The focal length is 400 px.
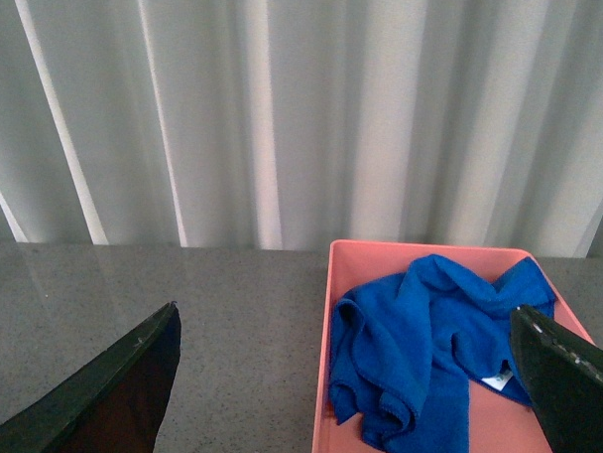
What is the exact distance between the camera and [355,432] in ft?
1.28

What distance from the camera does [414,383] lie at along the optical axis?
0.37 metres

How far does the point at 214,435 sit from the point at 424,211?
0.48 metres

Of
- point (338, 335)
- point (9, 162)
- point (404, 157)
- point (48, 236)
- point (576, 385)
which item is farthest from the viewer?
point (48, 236)

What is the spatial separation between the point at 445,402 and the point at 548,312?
0.495ft

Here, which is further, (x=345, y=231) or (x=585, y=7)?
(x=345, y=231)

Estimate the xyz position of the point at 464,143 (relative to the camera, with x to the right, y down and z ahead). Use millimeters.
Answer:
(248, -126, 595)

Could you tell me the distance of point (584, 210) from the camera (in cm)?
61.0

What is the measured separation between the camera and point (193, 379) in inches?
17.75

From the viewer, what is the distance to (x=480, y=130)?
1.857 ft

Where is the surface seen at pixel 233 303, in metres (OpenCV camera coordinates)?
(-0.097, 0.110, 0.567)

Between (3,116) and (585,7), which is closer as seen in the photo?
(585,7)

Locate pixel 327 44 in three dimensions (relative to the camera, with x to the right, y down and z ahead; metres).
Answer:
(0.036, -0.250, 0.540)

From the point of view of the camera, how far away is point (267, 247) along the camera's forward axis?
70.4cm

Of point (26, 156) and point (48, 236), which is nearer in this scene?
point (26, 156)

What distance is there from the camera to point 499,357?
419mm

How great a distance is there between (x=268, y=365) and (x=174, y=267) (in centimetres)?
26.5

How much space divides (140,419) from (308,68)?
538mm

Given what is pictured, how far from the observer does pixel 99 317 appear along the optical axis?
1.796ft

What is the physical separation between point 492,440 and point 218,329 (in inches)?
13.25

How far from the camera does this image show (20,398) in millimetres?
433

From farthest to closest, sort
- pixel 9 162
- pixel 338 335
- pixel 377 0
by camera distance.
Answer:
1. pixel 9 162
2. pixel 377 0
3. pixel 338 335

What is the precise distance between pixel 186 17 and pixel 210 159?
0.675 ft
